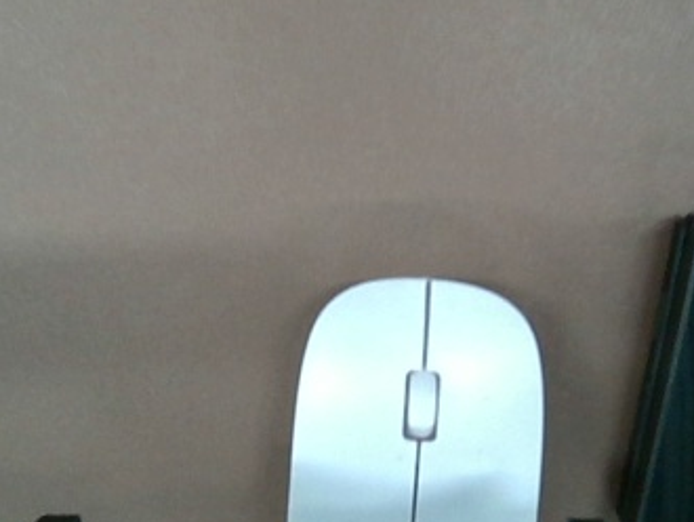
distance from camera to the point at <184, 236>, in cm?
20.0 centimetres
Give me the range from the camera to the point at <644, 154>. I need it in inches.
7.6 inches
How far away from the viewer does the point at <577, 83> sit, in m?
0.191 metres
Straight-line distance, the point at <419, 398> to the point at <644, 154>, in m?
0.079 metres
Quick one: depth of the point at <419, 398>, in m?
0.180 metres
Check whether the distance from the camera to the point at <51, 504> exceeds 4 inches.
yes
